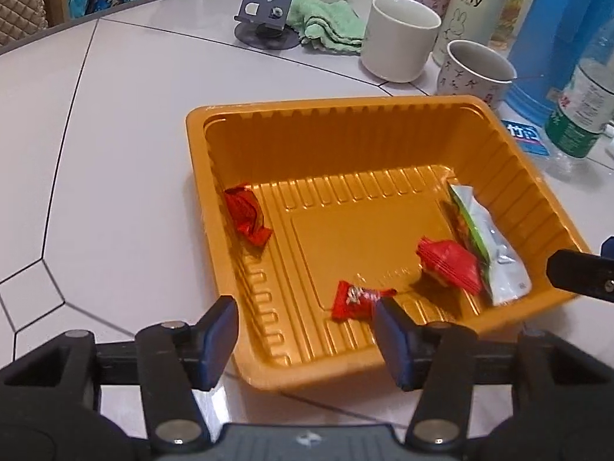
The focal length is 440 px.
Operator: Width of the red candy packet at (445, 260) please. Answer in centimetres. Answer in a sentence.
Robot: A gripper closing on the red candy packet at (445, 260) needs an opening of about 3.1 centimeters.
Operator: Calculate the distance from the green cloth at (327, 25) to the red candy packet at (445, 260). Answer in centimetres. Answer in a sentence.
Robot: Between the green cloth at (327, 25) and the red candy packet at (445, 260), the distance is 34.7 centimeters.
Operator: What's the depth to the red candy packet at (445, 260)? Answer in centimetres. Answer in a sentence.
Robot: The estimated depth of the red candy packet at (445, 260) from the camera is 29.3 centimeters.
